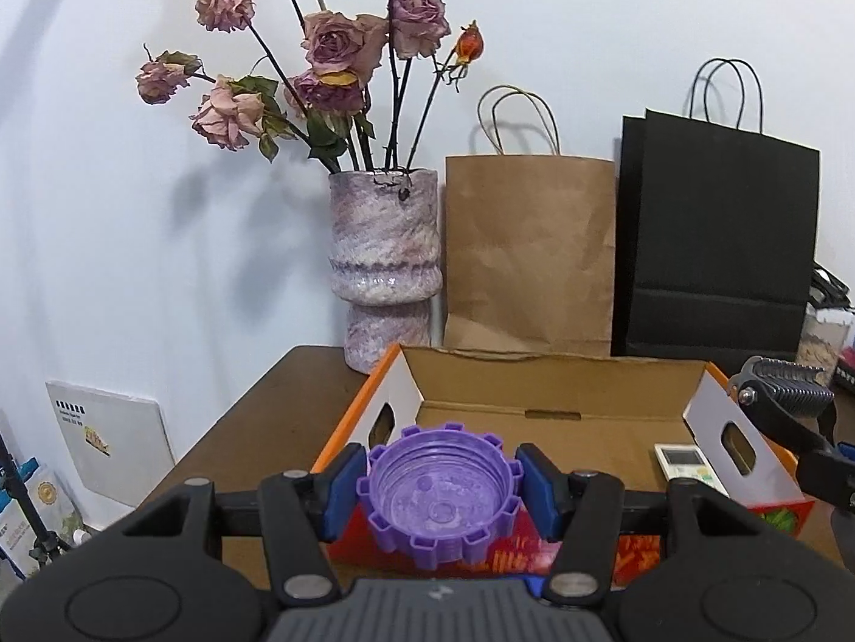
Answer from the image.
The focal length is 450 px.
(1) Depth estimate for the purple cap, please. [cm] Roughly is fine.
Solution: 14 cm
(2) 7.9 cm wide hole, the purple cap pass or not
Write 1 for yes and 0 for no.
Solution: 1
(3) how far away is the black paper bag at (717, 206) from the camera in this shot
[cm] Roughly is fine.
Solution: 43 cm
